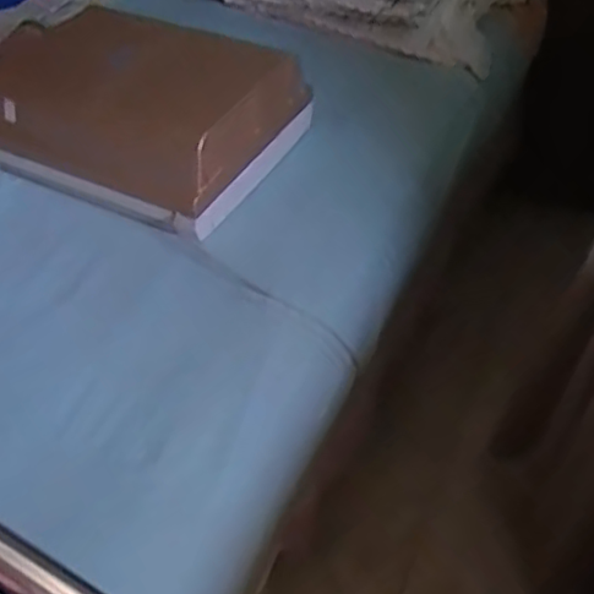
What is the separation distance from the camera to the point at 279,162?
4.243 ft

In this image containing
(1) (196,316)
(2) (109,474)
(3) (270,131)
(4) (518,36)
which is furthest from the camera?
(4) (518,36)

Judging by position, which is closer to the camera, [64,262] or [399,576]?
[64,262]

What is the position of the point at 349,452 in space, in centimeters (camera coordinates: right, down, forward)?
(9.1, 27.1, 128.3)

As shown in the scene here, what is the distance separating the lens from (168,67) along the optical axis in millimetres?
1168

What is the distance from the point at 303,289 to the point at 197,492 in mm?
478

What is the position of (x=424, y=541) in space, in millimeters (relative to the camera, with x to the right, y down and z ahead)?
(225, 434, 1313)

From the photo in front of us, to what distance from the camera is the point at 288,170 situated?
1310 millimetres

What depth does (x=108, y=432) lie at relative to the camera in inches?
34.98

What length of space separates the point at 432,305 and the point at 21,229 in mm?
810

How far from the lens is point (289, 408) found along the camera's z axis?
35.77 inches

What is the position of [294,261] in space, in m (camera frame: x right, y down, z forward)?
(-0.005, -0.060, 1.246)

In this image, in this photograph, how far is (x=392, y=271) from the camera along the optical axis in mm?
1413

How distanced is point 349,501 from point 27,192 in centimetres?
74.4

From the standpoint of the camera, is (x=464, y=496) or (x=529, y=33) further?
(x=529, y=33)

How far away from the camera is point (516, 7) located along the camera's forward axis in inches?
61.35

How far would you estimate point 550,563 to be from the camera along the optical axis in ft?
3.642

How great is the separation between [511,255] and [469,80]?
1.371ft

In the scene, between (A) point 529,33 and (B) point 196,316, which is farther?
(A) point 529,33

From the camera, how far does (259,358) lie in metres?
0.927

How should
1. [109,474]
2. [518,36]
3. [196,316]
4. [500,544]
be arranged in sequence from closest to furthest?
[109,474], [196,316], [500,544], [518,36]

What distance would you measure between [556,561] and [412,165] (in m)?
0.781

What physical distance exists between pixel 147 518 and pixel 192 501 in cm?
5.4
